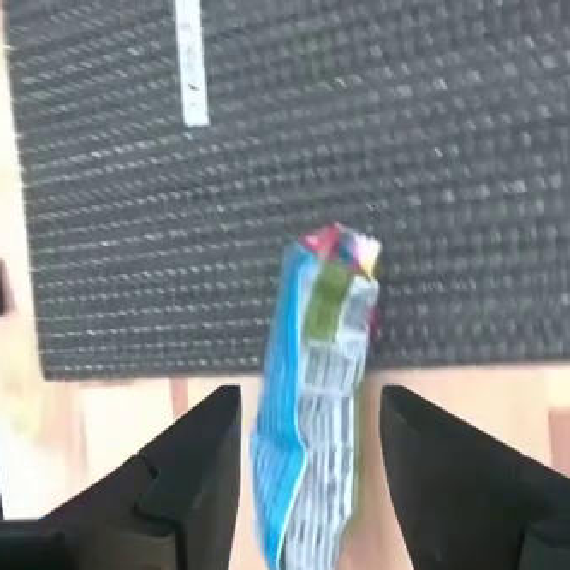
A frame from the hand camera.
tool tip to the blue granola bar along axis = 2.1 inches.
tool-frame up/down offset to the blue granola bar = 1.3 inches down.
